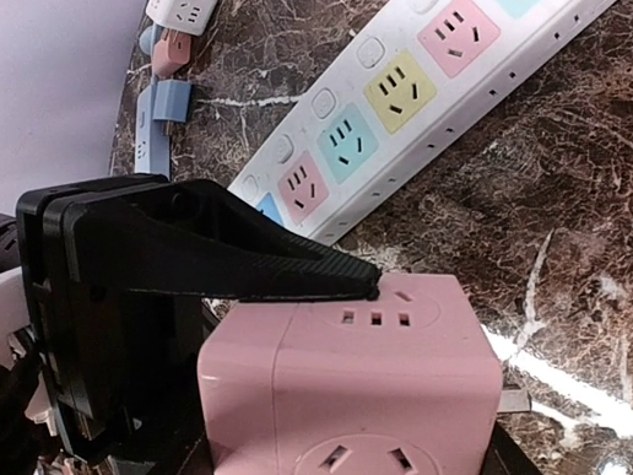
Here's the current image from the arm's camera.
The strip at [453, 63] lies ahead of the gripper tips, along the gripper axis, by 5.3 in.
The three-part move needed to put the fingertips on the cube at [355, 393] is 0.1 in to the right, 1.1 in up and 0.4 in back.
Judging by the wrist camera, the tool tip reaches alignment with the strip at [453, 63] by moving up.
